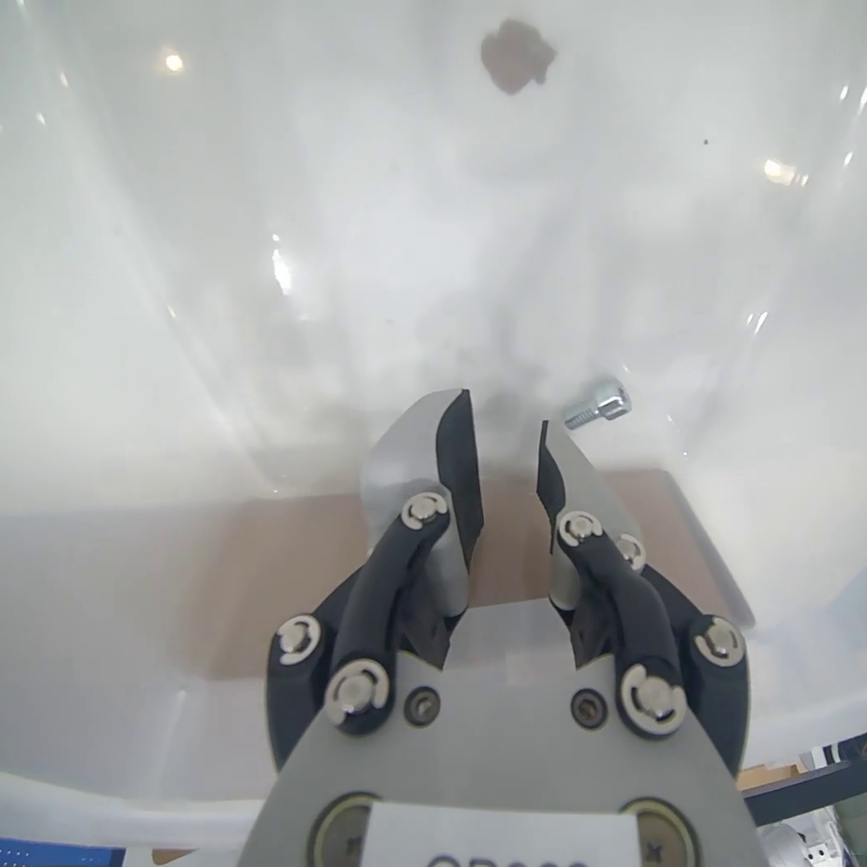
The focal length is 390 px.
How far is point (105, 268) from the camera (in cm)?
8.6
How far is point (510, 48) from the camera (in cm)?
7.2
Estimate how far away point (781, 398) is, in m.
0.155
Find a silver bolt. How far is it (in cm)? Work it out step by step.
Pixel: (597, 404)
Edge pixels: (563, 413), (627, 394)
Size in pixels = √((627 - 563)² + (413 - 394)²) = 67 px
Actual size ≈ 2.2 cm
Depth = focal length · actual size / size in pixels = 390 · 2.2 / 67 = 12.8 cm
